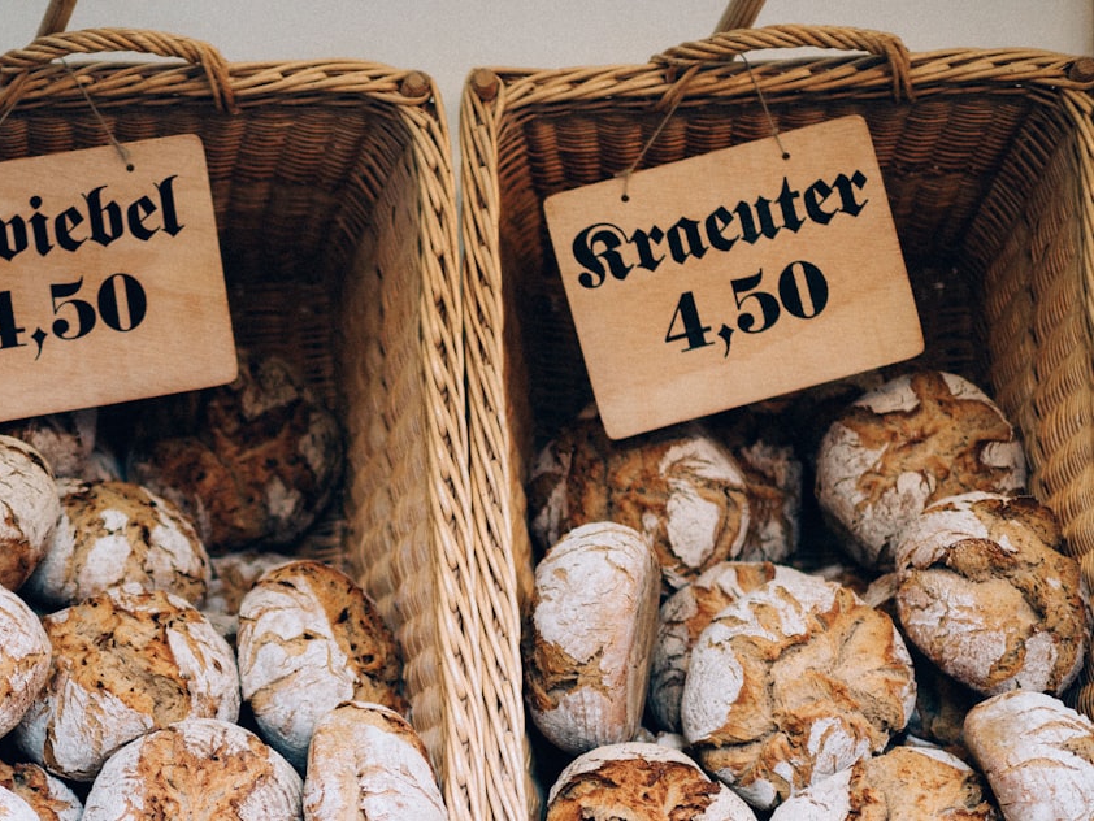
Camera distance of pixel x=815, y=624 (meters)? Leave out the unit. 1.45
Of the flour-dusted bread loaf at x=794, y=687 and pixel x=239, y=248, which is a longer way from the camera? pixel x=239, y=248
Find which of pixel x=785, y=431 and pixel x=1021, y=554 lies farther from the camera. pixel x=785, y=431
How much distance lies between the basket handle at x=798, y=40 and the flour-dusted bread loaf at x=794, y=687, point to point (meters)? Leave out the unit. 0.52
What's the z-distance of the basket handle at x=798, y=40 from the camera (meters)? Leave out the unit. 1.55
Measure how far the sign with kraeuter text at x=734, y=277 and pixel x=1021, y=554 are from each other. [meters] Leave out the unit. 0.32
